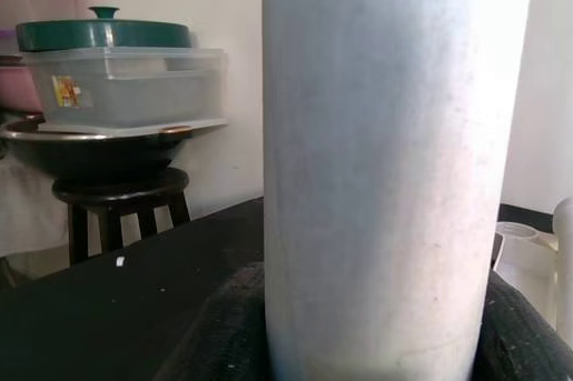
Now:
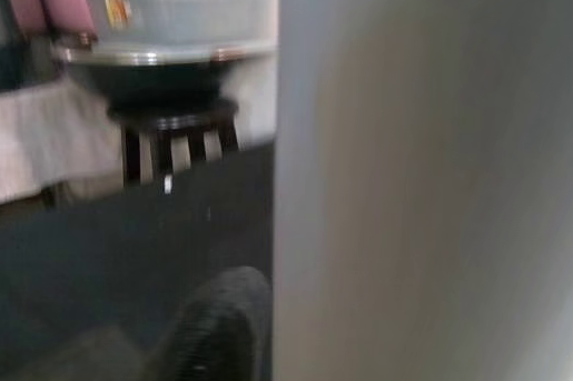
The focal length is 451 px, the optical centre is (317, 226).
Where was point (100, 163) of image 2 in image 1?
[44, 239]
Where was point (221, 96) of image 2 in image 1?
[170, 169]
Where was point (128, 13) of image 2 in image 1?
[77, 94]
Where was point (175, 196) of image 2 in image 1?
[127, 271]
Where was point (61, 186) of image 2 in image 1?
out of view
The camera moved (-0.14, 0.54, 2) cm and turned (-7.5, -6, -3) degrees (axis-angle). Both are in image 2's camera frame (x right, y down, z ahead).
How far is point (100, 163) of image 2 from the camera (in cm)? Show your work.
Match in image 1: (44, 239)
Lens distortion: small
With the camera's turn undone = (44, 239) rotated by (7.5, 6, 3) degrees = (105, 168)
Parallax in x = 105 - 100 = 5 px, too small to triangulate
Estimated depth: about 79.1 cm
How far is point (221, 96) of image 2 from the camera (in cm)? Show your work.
Match in image 1: (170, 169)
Lens distortion: small
With the camera's turn undone = (170, 169) rotated by (7.5, 6, 3) degrees = (222, 104)
Parallax in y = 104 - 96 = 8 px, too small to triangulate
Estimated depth: about 75.7 cm
